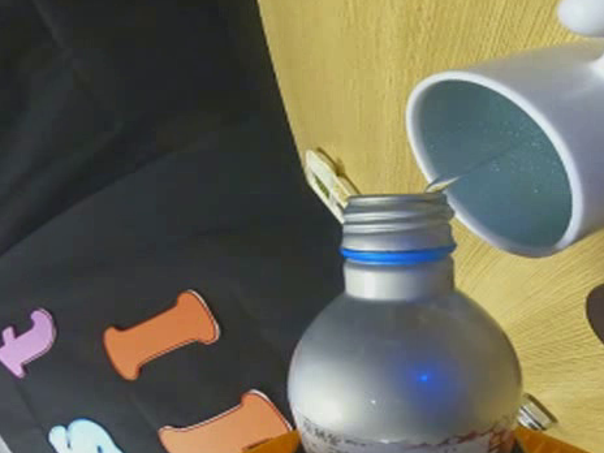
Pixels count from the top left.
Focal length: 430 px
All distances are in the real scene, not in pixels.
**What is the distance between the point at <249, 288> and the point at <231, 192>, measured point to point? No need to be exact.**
Close to 197 mm.

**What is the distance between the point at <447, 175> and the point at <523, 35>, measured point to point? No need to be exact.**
Close to 89 mm.

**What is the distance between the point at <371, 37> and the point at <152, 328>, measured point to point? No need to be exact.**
Close to 608 mm.

